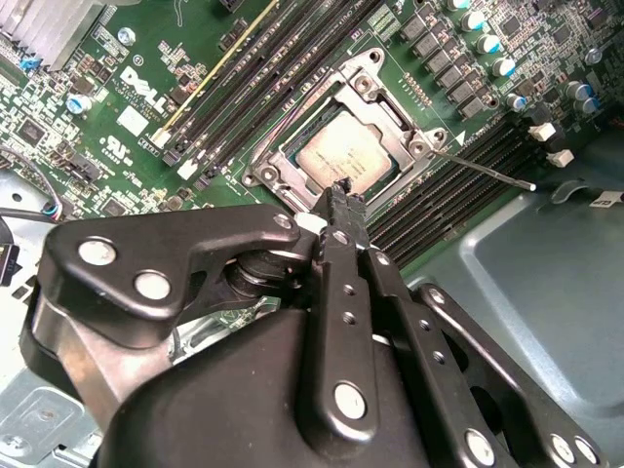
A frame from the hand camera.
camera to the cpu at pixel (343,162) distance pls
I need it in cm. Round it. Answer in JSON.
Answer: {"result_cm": 21}
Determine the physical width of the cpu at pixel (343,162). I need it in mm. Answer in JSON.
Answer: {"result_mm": 43}
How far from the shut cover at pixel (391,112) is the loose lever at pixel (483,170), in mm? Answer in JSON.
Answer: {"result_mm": 66}
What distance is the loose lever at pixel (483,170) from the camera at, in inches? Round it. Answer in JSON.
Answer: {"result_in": 9}
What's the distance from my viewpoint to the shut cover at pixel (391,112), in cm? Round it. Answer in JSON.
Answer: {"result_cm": 20}
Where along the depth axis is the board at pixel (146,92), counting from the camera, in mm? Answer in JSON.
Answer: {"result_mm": 201}
